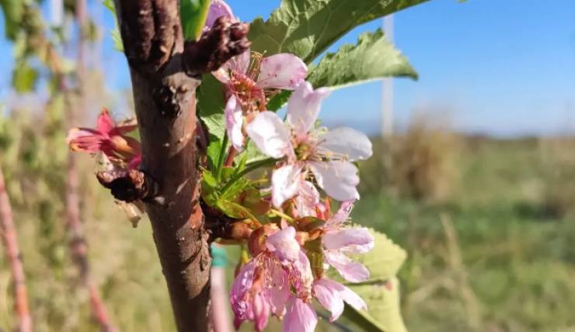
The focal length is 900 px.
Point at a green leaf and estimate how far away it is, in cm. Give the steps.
Location: (361, 63)
Edges: (309, 74), (405, 57)
Apparent span = √((405 - 309)² + (74 - 57)²) = 97 px
Actual span ≈ 3.3 cm
Depth = focal length × actual span / apparent span = 900 × 3.3 / 97 = 30.6 cm
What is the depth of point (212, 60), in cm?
21.7
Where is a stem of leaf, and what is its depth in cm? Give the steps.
Location: (246, 171)
Edges: (220, 190), (273, 158)
Apparent span = √((273 - 220)² + (190 - 158)²) = 62 px
Actual span ≈ 1.9 cm
Depth = focal length × actual span / apparent span = 900 × 1.9 / 62 = 27.6 cm
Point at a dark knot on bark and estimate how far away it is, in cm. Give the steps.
Location: (215, 47)
Edges: (184, 68), (248, 25)
Apparent span = √((248 - 184)² + (68 - 25)²) = 77 px
Actual span ≈ 1.9 cm
Depth = focal length × actual span / apparent span = 900 × 1.9 / 77 = 22.2 cm
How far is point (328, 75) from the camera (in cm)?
28.6
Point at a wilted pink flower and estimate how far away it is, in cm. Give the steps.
Location: (310, 148)
Edges: (260, 113), (358, 195)
Apparent span = √((358 - 260)² + (195 - 113)²) = 128 px
Actual span ≈ 3.6 cm
Depth = focal length × actual span / apparent span = 900 × 3.6 / 128 = 25.3 cm
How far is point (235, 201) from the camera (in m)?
0.271
